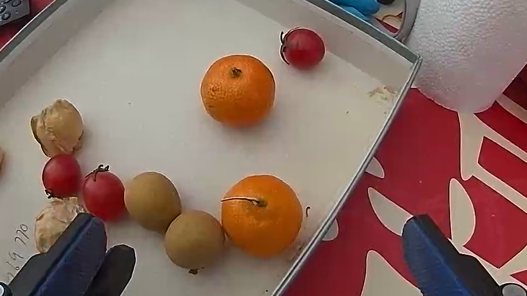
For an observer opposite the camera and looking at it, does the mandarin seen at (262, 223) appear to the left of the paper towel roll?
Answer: no
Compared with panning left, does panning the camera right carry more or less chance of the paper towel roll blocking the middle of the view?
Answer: more
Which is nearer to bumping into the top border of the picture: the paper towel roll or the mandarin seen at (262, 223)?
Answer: the paper towel roll
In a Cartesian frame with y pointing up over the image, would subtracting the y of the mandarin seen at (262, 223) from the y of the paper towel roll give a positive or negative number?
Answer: positive
